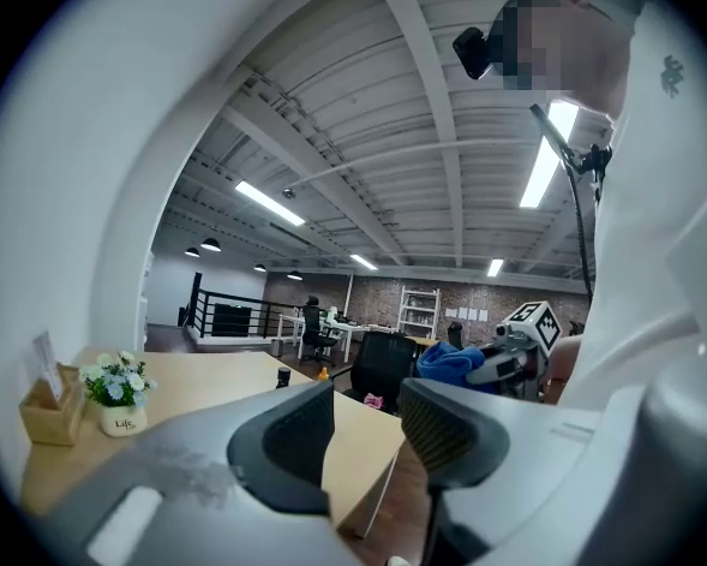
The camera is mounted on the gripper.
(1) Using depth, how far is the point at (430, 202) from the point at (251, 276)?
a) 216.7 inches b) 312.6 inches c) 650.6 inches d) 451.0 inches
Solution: a
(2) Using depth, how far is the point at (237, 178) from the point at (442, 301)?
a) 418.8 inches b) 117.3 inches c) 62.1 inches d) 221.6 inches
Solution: d
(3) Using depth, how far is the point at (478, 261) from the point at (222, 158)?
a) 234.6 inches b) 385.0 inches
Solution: a
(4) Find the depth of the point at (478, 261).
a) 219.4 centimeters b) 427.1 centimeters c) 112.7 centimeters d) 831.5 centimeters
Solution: b
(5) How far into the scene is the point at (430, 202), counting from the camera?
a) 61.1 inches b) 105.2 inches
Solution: b
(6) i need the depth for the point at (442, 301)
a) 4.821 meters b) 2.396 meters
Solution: a
